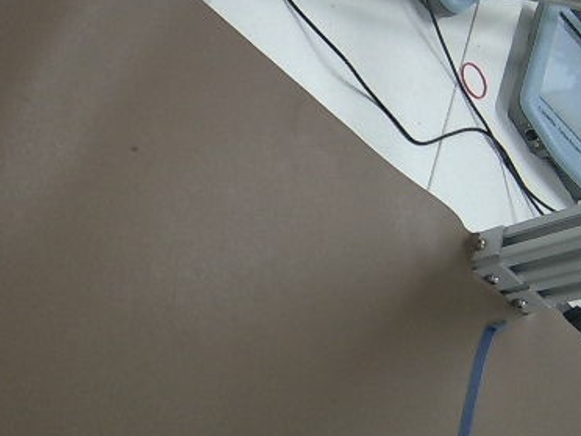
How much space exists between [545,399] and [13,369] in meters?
0.389

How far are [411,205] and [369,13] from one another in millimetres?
286

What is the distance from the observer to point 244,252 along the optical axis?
401 millimetres

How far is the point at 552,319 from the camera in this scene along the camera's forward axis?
1.872ft

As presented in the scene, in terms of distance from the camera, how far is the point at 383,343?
1.476ft

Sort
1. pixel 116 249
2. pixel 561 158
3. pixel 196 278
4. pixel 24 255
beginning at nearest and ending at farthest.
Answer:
pixel 24 255
pixel 116 249
pixel 196 278
pixel 561 158

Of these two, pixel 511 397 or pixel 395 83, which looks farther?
pixel 395 83

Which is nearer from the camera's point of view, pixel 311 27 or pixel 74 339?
pixel 74 339

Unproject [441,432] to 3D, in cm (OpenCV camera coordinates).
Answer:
(9.3, 13.3, 46.0)

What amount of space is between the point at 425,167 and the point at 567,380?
23.3cm

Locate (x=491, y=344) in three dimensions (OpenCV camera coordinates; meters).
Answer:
(0.138, 0.088, 0.516)

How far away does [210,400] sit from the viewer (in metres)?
0.361

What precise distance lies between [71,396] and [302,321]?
144 mm

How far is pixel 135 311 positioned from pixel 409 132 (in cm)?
42.2

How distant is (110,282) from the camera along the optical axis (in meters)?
0.344

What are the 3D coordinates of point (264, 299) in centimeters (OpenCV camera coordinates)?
(-1.4, 4.5, 40.2)

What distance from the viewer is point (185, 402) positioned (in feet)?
1.153

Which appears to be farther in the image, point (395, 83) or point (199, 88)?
point (395, 83)

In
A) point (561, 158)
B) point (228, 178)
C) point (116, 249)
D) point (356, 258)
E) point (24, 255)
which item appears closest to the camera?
point (24, 255)

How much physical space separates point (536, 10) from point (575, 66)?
8.4 cm

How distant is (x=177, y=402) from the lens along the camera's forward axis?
0.349 m

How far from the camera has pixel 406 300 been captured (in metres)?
0.474

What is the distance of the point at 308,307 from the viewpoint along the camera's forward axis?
420 millimetres
